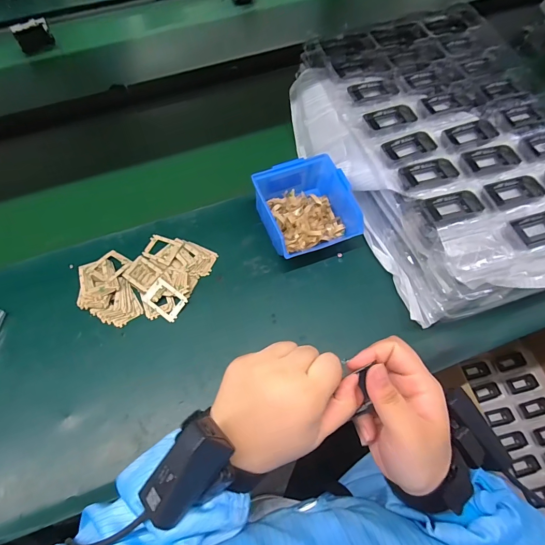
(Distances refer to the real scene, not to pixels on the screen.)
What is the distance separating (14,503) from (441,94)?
0.78 meters

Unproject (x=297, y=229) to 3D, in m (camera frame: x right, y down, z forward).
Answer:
(0.033, -0.058, 0.502)

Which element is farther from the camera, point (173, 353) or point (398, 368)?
point (173, 353)

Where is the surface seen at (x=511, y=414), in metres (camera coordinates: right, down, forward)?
(0.567, 0.344, 0.826)

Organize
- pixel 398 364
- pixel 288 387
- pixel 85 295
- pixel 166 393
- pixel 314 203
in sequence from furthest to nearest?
pixel 314 203 > pixel 85 295 > pixel 166 393 > pixel 398 364 > pixel 288 387

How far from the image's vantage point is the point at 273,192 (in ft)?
1.81

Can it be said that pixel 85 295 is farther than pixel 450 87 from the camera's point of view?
No

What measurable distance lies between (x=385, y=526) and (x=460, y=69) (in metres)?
0.64

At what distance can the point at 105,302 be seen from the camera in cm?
45.6

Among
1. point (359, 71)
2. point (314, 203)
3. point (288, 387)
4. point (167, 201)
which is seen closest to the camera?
point (288, 387)

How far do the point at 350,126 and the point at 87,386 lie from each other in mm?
514

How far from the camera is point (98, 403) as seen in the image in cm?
39.9

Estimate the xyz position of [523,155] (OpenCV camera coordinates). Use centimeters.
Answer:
(33.4, -15.3, 50.5)

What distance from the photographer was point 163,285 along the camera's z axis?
46.8 cm

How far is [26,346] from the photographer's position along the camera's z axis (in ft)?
1.42

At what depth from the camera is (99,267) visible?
477 millimetres

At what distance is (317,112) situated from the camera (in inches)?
23.17

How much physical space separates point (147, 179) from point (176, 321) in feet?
1.44

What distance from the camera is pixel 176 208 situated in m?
0.80

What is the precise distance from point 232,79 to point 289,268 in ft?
1.48

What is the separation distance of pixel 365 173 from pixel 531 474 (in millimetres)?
788

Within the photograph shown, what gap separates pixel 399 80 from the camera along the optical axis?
572mm

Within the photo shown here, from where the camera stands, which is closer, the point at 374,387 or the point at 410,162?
the point at 374,387
